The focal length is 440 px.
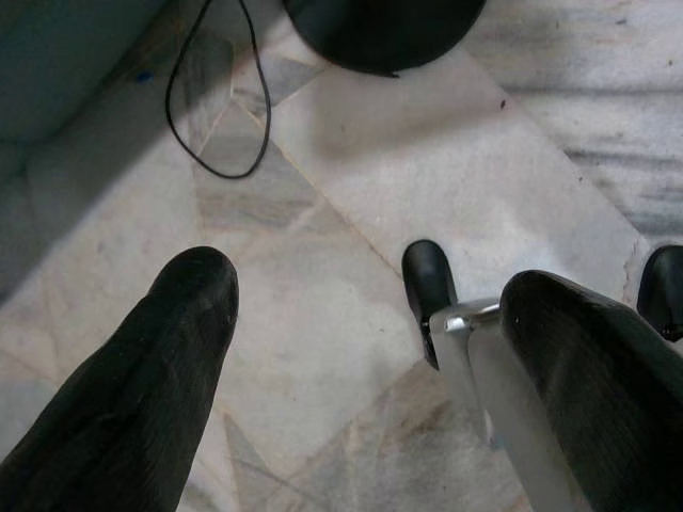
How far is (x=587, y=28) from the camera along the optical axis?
591mm

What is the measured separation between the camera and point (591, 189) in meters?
0.608

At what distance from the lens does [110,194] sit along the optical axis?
0.673 metres

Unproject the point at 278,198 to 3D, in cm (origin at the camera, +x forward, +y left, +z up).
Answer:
(64.9, 10.4, 8.7)

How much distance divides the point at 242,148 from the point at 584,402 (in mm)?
634

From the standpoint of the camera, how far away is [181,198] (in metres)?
0.663

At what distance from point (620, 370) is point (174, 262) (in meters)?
0.085

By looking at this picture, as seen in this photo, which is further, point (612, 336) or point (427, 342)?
point (427, 342)

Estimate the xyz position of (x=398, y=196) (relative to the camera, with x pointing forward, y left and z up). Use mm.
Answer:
(631, -75, 88)

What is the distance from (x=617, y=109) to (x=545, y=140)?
104mm

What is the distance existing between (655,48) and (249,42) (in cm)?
56.7

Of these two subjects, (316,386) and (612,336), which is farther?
(316,386)

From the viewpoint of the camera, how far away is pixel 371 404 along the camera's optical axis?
0.655 meters

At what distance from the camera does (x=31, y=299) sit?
0.696 m

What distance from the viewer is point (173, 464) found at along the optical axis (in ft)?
0.225

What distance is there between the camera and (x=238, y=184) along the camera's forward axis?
25.71 inches

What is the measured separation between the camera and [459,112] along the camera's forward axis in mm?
613

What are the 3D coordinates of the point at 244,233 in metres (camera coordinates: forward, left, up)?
(0.659, 0.156, 0.036)

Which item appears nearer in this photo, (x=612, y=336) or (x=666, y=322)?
(x=612, y=336)

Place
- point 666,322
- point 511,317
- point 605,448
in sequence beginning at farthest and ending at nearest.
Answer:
point 666,322, point 511,317, point 605,448

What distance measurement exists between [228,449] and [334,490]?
0.178m

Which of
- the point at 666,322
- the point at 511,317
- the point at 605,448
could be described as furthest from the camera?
the point at 666,322

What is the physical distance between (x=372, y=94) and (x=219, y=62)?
23.4 cm
